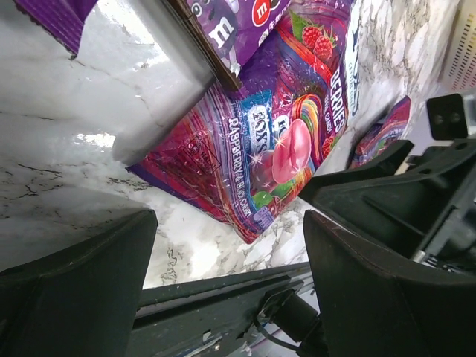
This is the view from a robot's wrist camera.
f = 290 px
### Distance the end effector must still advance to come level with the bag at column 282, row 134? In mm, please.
~37 millimetres

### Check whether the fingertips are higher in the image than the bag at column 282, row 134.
no

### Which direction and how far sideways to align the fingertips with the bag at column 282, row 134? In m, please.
right: 0.029 metres

